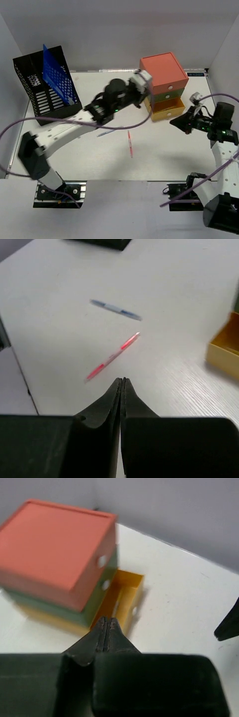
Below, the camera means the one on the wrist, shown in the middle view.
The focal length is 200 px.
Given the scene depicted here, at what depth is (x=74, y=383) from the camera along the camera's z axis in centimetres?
41.7

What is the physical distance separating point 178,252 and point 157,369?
321mm

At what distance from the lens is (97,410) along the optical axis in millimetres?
86

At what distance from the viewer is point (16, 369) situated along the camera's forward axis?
478mm

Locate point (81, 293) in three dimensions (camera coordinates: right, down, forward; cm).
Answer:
(-10.2, -17.3, 52.7)

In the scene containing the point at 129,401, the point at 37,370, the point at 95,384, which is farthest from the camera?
the point at 37,370

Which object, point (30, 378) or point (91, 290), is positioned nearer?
point (30, 378)

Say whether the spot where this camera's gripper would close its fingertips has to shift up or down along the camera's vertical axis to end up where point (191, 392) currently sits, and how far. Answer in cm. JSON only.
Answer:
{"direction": "down", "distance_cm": 4.1}

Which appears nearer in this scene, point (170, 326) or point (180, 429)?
point (180, 429)

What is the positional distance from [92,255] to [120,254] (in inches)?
3.68

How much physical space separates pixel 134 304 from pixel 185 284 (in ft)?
0.405

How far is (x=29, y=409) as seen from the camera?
1.373ft

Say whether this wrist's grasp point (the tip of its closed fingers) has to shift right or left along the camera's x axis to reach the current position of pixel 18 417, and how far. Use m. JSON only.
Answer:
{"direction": "left", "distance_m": 0.020}

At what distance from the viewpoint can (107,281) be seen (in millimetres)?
516

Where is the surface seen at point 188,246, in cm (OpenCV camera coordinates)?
(17.5, -28.3, 48.3)

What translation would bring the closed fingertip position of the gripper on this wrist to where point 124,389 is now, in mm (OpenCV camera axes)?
(1, 0, -29)

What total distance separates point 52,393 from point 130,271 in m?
0.356

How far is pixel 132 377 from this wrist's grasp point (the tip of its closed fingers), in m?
0.235

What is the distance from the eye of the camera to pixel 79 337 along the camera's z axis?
1.521 feet

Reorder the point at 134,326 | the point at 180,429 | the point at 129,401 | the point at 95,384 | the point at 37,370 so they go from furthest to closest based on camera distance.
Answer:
the point at 37,370 → the point at 134,326 → the point at 95,384 → the point at 129,401 → the point at 180,429

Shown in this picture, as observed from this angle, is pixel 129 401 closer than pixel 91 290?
Yes

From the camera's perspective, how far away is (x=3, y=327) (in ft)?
1.841

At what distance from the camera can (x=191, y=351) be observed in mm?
367

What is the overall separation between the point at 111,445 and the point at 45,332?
0.489 metres

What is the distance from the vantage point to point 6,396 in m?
0.453

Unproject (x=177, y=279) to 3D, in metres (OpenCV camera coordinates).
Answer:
(0.137, -0.185, 0.449)

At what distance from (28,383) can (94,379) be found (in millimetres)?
164
